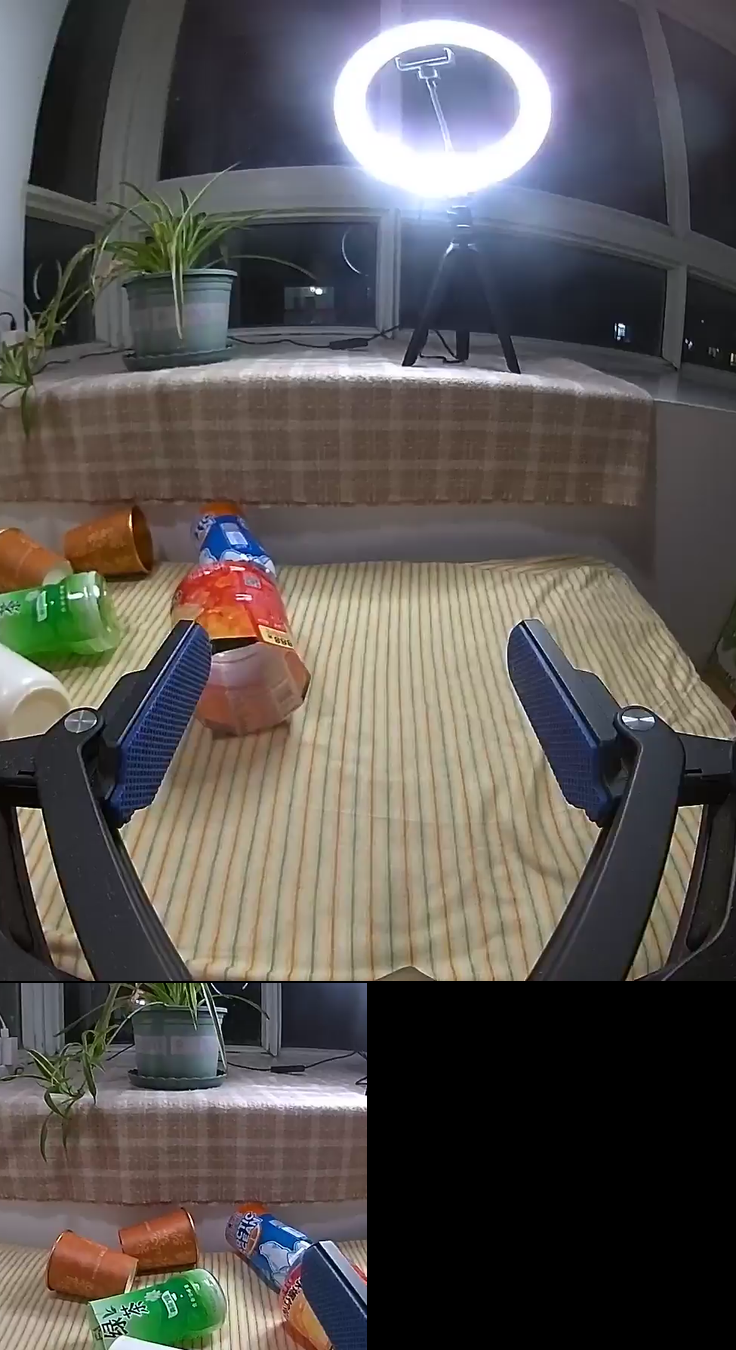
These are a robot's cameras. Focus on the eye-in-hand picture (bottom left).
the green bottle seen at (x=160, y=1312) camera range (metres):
0.33
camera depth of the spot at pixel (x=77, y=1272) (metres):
0.39
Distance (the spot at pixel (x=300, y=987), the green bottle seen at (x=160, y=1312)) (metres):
1.14
